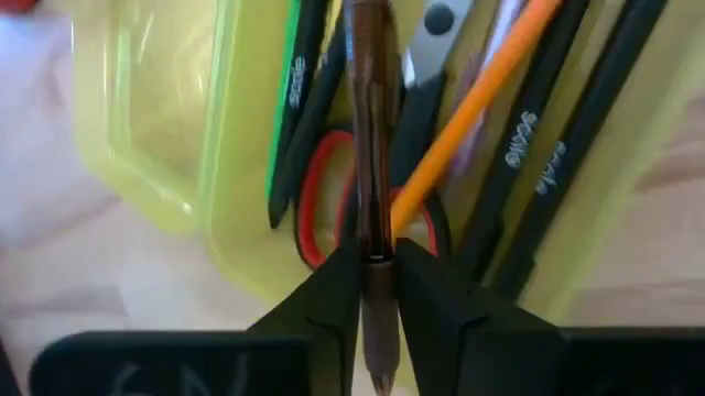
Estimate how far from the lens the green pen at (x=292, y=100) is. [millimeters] 148 millimeters
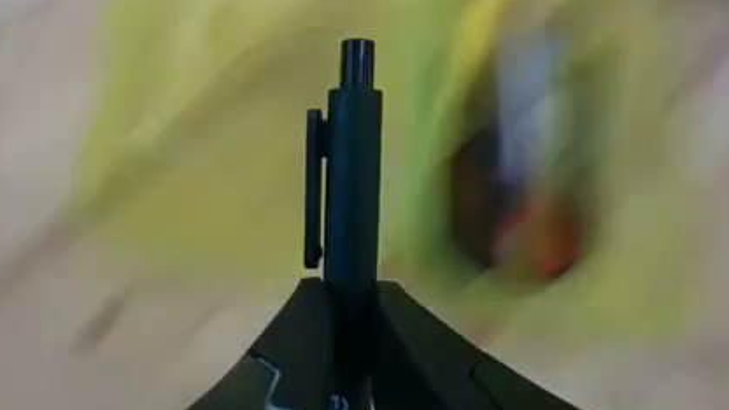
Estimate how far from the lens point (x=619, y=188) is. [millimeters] 323 millimeters
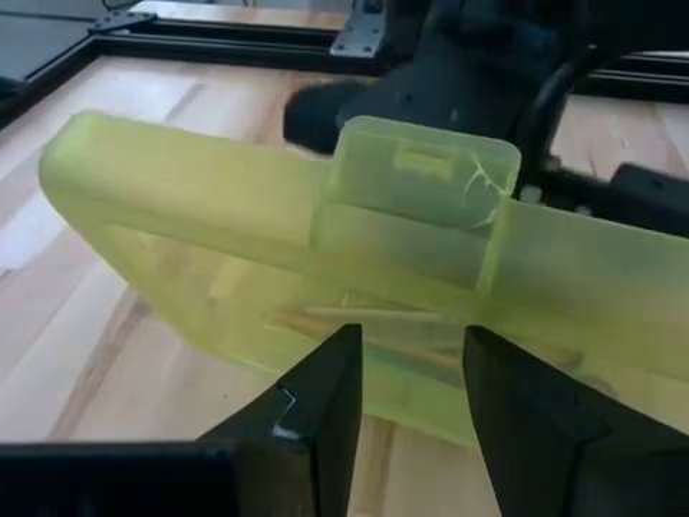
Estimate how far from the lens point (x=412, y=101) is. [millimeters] 151 millimeters
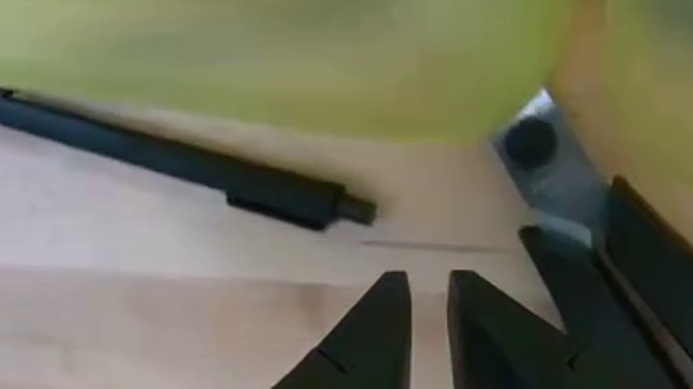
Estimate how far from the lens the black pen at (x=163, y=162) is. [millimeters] 171 millimeters
